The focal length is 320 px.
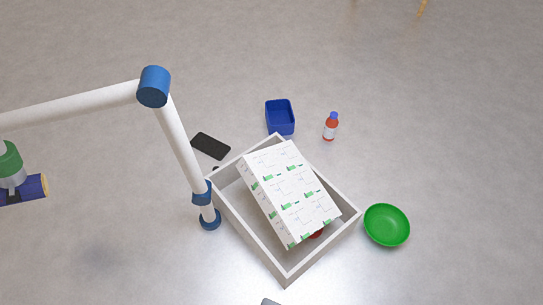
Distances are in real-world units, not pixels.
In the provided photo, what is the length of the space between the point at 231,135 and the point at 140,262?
1.809 ft

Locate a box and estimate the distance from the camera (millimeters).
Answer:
[288, 192], 914 millimeters

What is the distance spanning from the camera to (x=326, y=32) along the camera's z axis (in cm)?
169.4

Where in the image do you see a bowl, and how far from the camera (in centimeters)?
[386, 224], 105.6 centimeters

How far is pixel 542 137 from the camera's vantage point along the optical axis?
4.251 feet

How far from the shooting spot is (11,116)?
62.5 cm

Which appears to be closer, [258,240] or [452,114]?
[258,240]

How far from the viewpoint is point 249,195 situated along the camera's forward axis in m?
1.111

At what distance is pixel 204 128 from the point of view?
50.77 inches

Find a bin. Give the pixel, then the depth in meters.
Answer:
[279,116], 1.331 meters

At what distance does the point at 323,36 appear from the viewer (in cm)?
167.1

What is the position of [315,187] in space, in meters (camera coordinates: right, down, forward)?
(0.133, 0.105, 0.973)

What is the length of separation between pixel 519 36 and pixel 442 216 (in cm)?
127.3

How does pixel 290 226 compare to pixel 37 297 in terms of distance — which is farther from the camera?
pixel 37 297

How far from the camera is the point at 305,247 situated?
100.7 cm

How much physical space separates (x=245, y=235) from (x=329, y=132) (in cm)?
50.7

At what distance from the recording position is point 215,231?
103.6 cm

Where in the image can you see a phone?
(209, 146)

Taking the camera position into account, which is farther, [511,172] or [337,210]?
[511,172]

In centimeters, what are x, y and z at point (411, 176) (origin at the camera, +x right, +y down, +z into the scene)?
(51.0, 8.7, 117.4)

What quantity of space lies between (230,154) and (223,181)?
0.514 ft
